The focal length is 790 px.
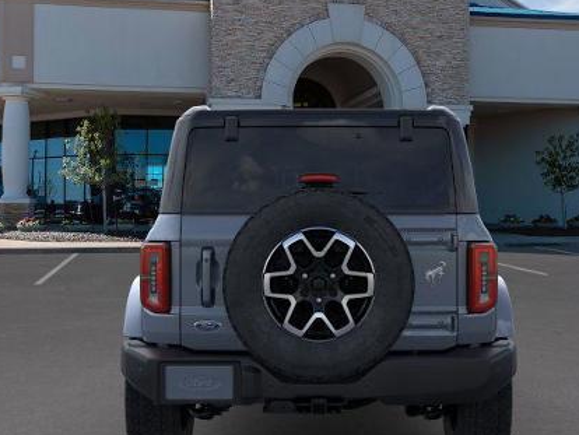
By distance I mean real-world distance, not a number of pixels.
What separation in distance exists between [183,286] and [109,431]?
5.32 feet

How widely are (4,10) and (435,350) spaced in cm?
2648

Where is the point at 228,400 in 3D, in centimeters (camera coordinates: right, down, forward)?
(-28, 86, 369)

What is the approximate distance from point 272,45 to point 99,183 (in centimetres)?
750

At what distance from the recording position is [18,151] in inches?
1095

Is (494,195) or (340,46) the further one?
(494,195)

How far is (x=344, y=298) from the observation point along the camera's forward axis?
358cm

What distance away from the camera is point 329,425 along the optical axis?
203 inches

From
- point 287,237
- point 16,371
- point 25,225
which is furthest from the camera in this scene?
point 25,225

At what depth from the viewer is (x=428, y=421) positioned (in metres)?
5.26

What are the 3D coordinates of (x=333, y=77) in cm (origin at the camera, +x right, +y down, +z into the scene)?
(193, -611, 3433)

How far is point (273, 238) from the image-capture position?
3.61 metres

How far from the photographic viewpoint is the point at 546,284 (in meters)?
12.9

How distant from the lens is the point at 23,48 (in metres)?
27.1

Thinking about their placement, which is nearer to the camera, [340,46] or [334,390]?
[334,390]

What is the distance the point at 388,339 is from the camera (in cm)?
357

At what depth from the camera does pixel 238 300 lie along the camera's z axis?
11.9 ft

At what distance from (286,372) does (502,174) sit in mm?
32414

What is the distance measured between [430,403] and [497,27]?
27.5m

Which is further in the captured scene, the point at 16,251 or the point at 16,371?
the point at 16,251

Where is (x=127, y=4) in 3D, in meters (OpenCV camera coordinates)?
(-5.55, -7.31, 27.28)

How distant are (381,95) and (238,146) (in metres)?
25.5

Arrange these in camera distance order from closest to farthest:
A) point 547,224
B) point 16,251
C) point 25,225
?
point 16,251 → point 25,225 → point 547,224
